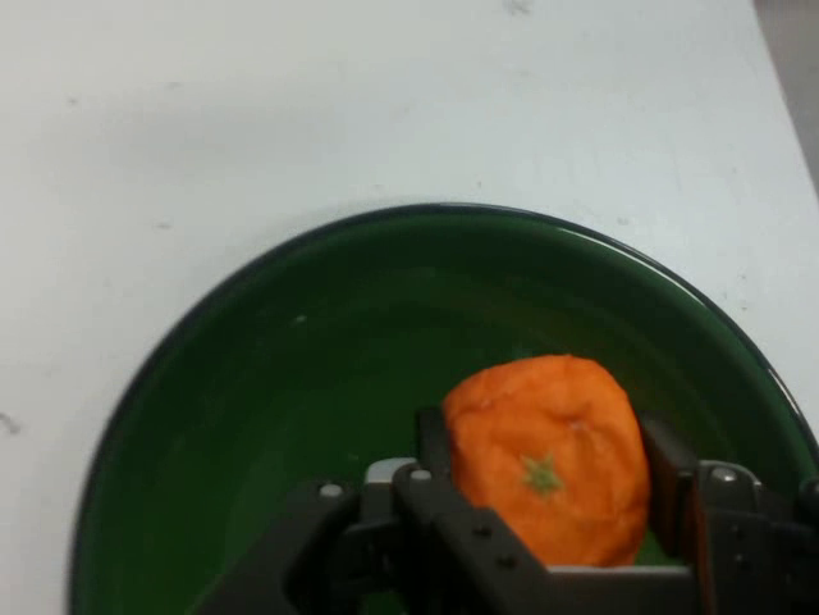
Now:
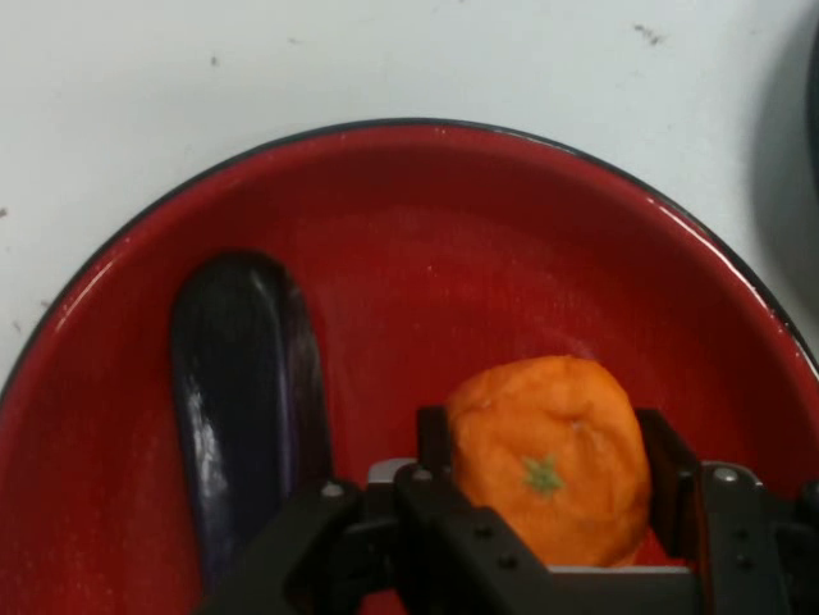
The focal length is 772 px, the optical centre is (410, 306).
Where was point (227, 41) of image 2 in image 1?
out of view
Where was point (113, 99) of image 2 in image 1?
out of view
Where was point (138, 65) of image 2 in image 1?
out of view
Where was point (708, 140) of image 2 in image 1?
[51, 551]
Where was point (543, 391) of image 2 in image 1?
moved
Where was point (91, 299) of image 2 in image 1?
out of view
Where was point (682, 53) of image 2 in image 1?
[38, 455]
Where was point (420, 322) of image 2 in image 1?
out of view
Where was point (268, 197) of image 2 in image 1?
out of view
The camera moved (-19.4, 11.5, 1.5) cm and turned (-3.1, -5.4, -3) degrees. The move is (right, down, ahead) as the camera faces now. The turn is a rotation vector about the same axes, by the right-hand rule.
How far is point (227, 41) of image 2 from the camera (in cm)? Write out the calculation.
In image 1: out of view, so can't triangulate
Depth ≈ 28.3 cm
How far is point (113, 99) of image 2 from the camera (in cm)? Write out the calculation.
In image 1: out of view, so can't triangulate
Depth ≈ 28.3 cm
